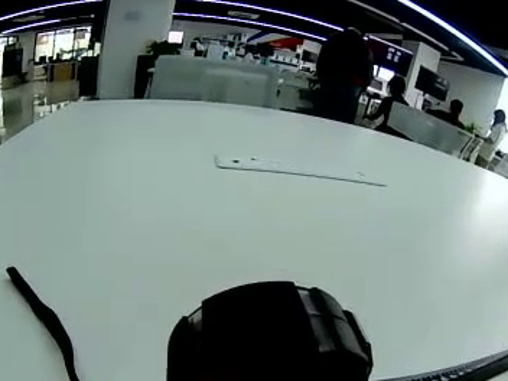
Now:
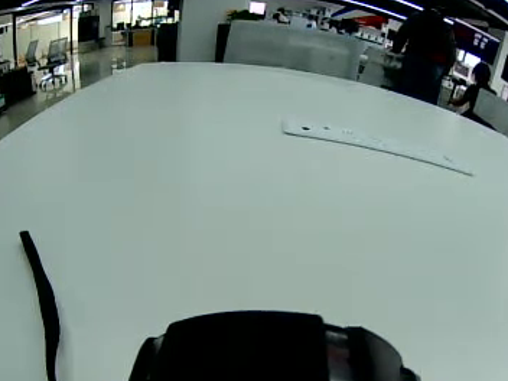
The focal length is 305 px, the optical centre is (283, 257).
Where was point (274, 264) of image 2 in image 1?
[236, 276]
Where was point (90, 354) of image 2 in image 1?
[103, 364]
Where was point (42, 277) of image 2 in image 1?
[41, 307]
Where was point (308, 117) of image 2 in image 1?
[236, 150]
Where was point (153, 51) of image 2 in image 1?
[74, 85]
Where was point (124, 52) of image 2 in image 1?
[46, 87]
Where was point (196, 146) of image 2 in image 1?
[147, 184]
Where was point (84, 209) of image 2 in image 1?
[61, 246]
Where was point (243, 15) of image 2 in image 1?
[163, 46]
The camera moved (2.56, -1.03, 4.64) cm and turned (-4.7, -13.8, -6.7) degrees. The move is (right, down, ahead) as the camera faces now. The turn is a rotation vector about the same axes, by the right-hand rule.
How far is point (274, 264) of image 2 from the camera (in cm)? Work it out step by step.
Match in image 1: (236, 276)
Lens distortion: small
Corrected for the turn = (236, 276) rotated by (4.7, 13.8, 6.7) degrees = (309, 250)
Disparity in x = 309 - 274 = 35 px
Pixels from centre = 309 - 283 = 26 px
Depth = (focal length * move right - pixels from centre * move ahead) / disparity = (305 * 2.56 - 26 * 4.64) / 35 = (780.8 - 120.64) / 35 = 660.16 / 35 = 18.9 cm
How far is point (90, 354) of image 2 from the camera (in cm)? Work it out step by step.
Match in image 1: (103, 364)
Lens distortion: too large to triangulate
Depth ~ 12.6 cm
